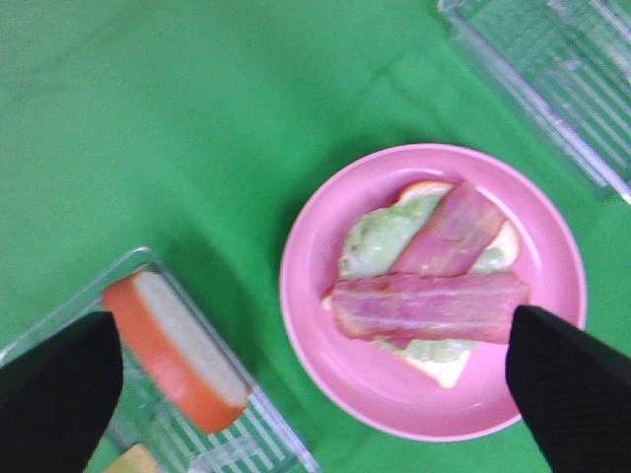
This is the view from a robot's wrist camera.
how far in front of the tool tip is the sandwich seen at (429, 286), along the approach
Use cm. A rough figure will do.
approx. 20 centimetres
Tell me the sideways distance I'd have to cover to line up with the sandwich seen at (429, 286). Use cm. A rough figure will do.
8 centimetres right
